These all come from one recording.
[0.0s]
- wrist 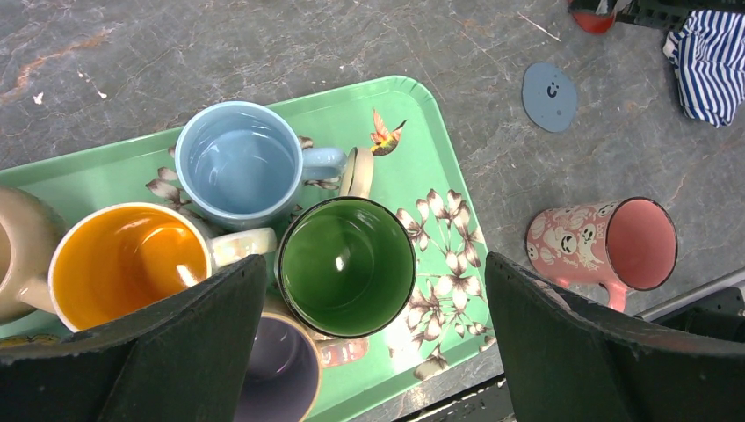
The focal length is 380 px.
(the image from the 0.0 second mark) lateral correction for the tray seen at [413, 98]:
right
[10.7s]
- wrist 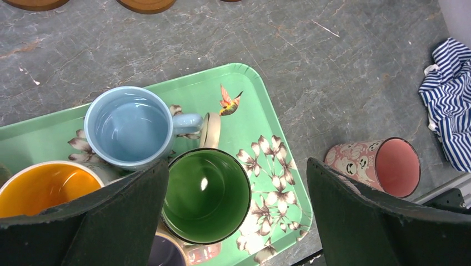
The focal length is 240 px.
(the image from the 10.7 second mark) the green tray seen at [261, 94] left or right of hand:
right
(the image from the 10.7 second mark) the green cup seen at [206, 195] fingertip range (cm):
20.2
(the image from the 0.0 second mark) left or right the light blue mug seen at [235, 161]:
left
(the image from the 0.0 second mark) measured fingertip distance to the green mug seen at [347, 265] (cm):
22.9
